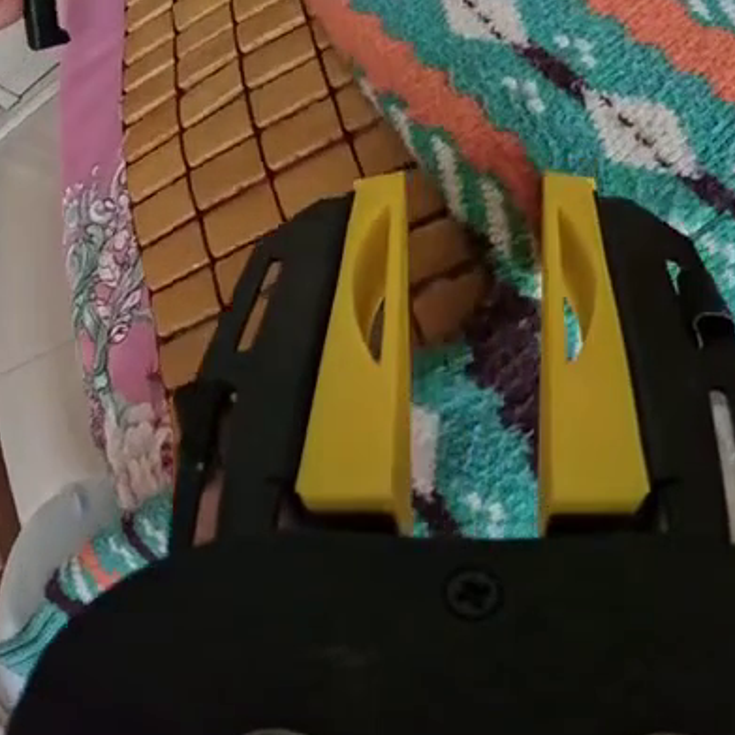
[INFO] point x=529, y=234 distance from lens: 15 centimeters
[INFO] closer to viewer point x=271, y=83 vs point x=406, y=609: point x=406, y=609
[INFO] distance camera to point x=179, y=32: 24 centimeters
[INFO] Distance (point x=446, y=352, point x=271, y=83): 15 centimeters
[INFO] depth to point x=453, y=376: 16 centimeters
[INFO] estimated 3D distance, point x=529, y=234 to point x=406, y=609: 13 centimeters
